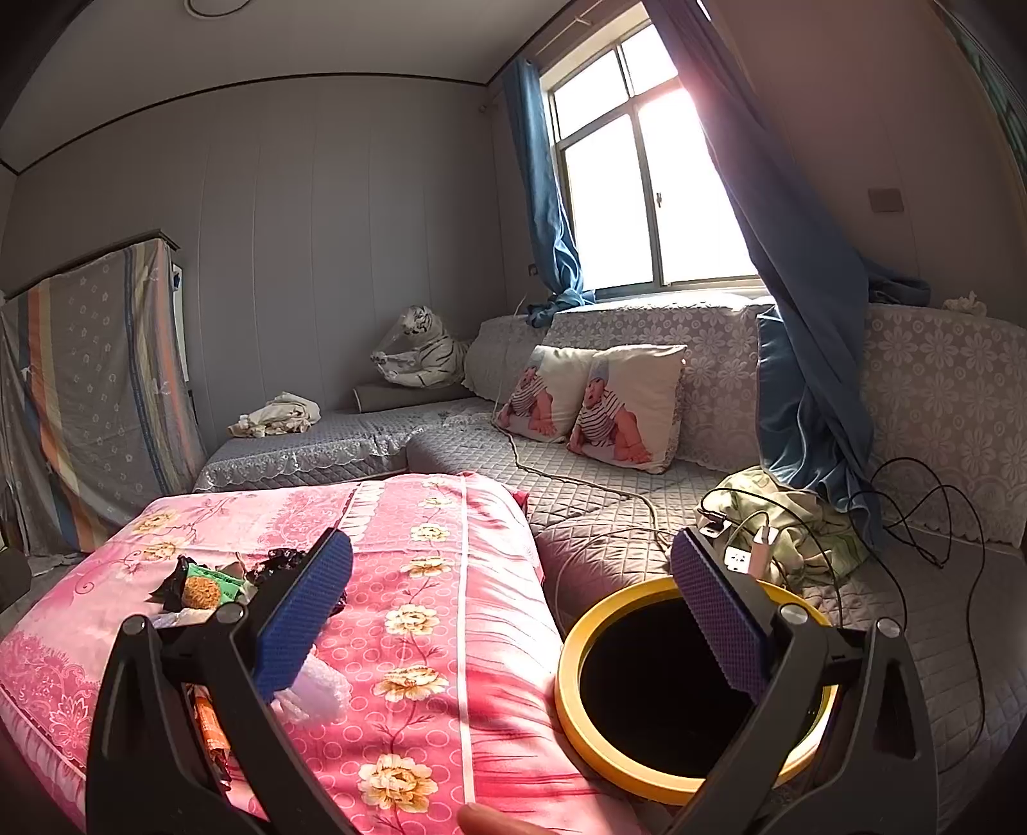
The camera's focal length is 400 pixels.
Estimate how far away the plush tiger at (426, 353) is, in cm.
253.1
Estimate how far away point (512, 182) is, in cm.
246.6
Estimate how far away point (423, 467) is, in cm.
137.9
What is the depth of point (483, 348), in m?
2.390
